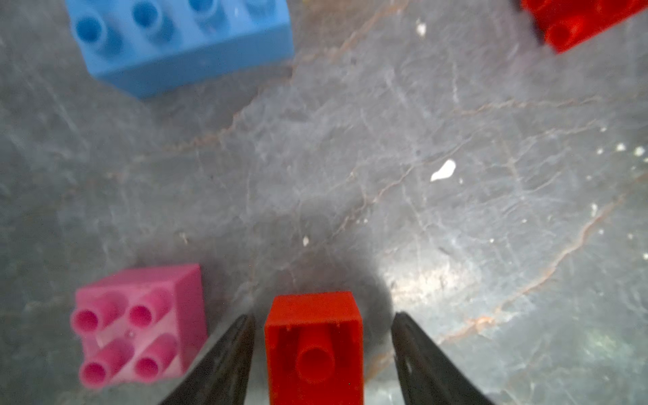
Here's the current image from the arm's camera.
Listing the pink brick @ (140, 326) and the small red brick @ (314, 346) by position from left to right, someone accidentally reversed the order. Which ended up first, the small red brick @ (314, 346) or the pink brick @ (140, 326)?

the small red brick

Of the two ends of the x-interval covering the small red brick @ (314, 346) and the pink brick @ (140, 326), which, left or right, is set by the small red brick @ (314, 346)?

right

